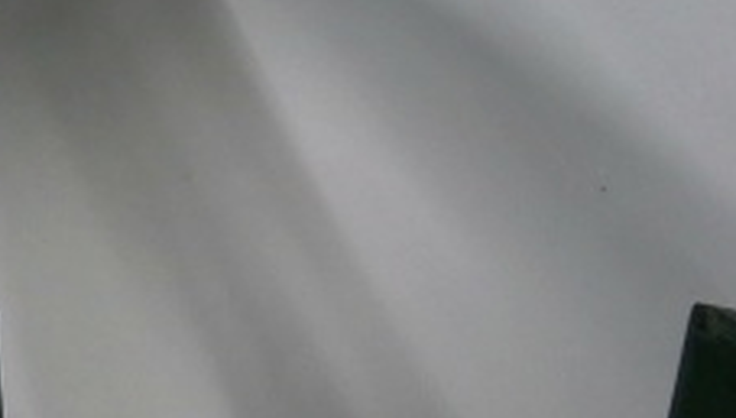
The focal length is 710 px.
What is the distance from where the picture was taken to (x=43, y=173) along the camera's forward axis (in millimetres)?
196

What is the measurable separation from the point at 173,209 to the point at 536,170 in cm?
9.4

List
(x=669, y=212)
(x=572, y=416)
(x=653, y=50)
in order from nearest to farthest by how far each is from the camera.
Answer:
(x=572, y=416) → (x=669, y=212) → (x=653, y=50)

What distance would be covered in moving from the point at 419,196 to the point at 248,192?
4.5 cm

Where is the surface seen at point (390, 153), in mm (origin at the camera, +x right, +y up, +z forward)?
(5, 14, 190)

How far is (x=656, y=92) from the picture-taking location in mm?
193

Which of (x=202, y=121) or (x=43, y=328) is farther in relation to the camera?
(x=202, y=121)

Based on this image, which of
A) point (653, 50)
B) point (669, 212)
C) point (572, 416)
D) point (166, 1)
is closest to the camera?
point (572, 416)

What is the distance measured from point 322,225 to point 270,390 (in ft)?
0.146

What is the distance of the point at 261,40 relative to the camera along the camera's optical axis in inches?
8.35

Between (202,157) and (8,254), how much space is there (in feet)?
0.200

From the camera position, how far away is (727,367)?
85 mm

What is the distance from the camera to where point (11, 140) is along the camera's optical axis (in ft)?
0.665

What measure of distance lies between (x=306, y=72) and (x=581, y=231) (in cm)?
8.6

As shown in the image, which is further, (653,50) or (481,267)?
(653,50)

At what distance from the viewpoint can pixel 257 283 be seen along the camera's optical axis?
6.88 inches

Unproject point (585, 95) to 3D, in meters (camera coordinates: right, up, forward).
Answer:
(0.054, 0.029, 0.194)

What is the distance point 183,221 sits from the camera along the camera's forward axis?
0.185 meters

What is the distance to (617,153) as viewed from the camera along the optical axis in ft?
0.608

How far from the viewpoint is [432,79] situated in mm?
200

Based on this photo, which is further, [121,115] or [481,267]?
[121,115]

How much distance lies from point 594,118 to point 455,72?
3.8 cm

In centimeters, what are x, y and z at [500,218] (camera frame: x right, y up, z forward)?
(3.1, -0.3, 17.9)
